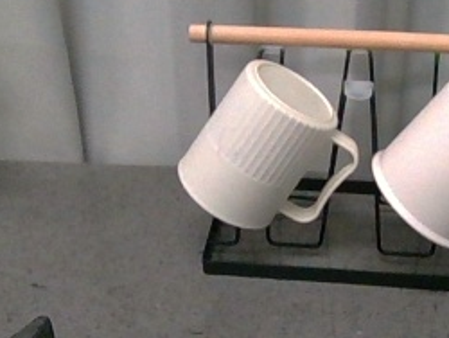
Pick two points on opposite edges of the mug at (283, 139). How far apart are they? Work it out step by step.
Real size ≈ 11.6 cm
Opposite edges: (225, 222), (319, 90)
Size in the image = √((319 - 225)² + (222 - 90)²) = 162 px
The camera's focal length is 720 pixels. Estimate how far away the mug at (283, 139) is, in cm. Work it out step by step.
Depth = focal length × real size / size in the image = 720 × 11.6 / 162 = 51.6 cm
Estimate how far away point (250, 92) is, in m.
0.48
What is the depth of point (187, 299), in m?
0.53
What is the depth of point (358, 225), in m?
0.61
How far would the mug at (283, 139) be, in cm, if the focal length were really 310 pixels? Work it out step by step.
Depth = focal length × real size / size in the image = 310 × 11.6 / 162 = 22.2 cm
